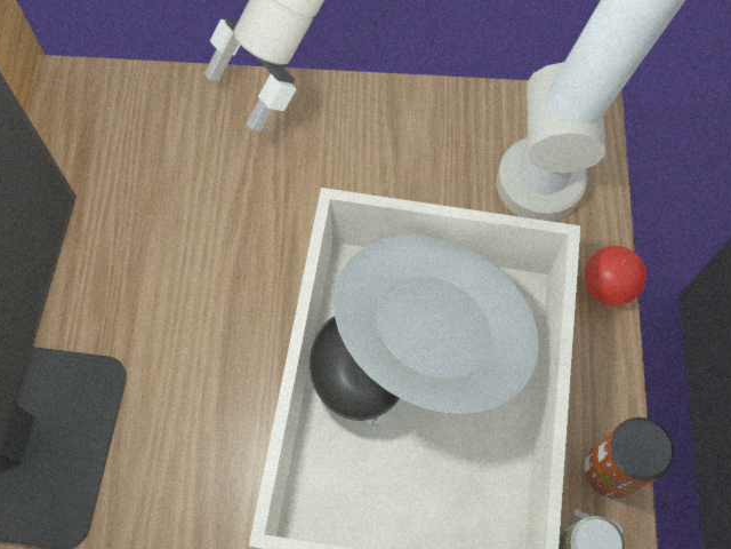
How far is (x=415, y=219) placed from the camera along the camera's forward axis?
1022 millimetres

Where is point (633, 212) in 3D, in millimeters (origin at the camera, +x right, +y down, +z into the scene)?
(616, -143, 2013)

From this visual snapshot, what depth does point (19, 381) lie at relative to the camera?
944 mm

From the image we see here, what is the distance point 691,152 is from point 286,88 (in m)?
1.414

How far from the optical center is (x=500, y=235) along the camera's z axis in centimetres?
102.5

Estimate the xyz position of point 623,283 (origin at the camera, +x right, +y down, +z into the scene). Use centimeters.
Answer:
(30.5, 1.0, 103.5)

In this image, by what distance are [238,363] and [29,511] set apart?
0.913ft

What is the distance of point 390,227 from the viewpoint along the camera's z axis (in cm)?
105.2

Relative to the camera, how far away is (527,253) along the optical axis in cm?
105.8

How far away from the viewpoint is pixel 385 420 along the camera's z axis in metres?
1.029

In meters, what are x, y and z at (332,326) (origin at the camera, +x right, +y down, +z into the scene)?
(-0.037, 0.059, 0.996)

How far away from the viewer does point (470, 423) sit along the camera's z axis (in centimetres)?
102.8

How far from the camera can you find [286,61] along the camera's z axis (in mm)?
977

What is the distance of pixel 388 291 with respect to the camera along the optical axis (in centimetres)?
97.4

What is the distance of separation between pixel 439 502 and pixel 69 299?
1.669ft

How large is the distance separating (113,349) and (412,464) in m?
0.382

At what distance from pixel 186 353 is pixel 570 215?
51.6cm
